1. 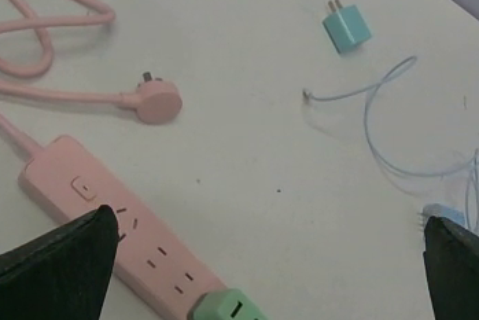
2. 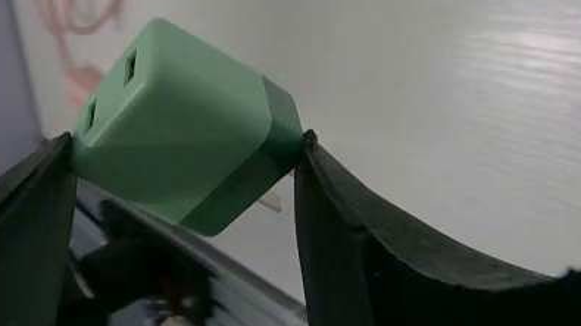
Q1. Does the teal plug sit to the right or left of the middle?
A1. left

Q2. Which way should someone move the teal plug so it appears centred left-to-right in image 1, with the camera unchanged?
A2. left

